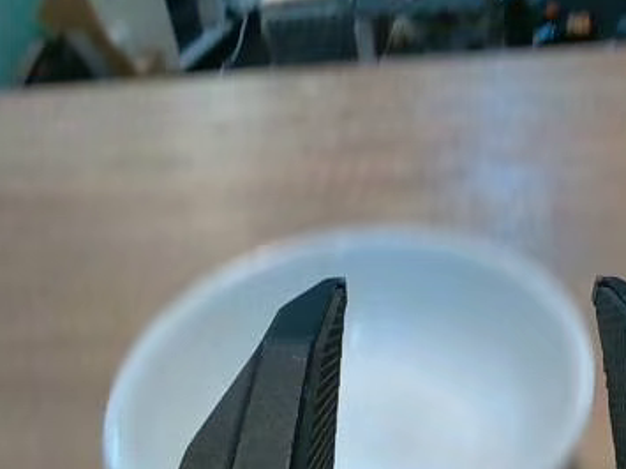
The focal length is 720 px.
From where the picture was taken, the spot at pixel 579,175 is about 39 cm away.
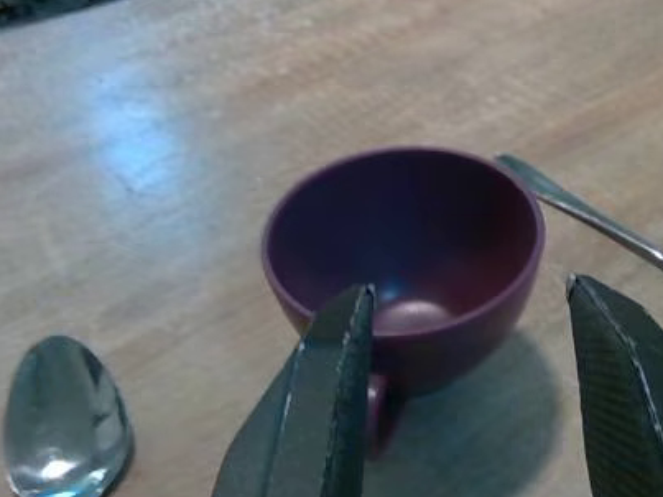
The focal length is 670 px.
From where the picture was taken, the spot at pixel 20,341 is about 31 cm away.
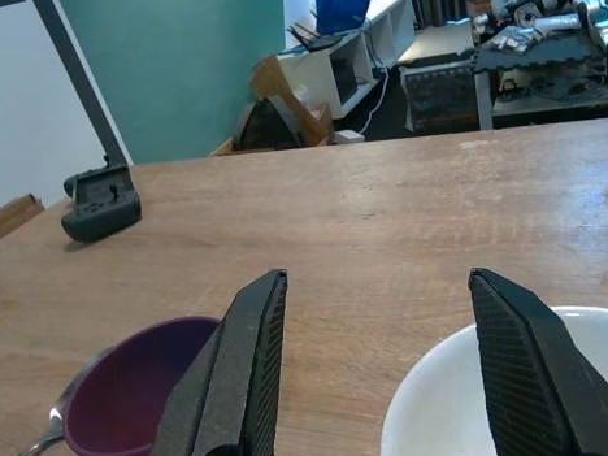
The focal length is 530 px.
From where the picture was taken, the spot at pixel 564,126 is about 53 cm away.
